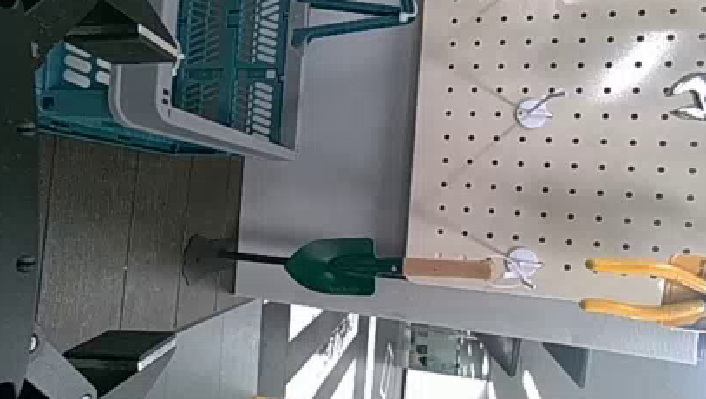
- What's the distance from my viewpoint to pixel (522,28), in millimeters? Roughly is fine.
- 436 mm.
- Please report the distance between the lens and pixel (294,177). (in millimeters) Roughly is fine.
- 547 mm.
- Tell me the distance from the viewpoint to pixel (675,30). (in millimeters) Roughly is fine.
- 398 mm.
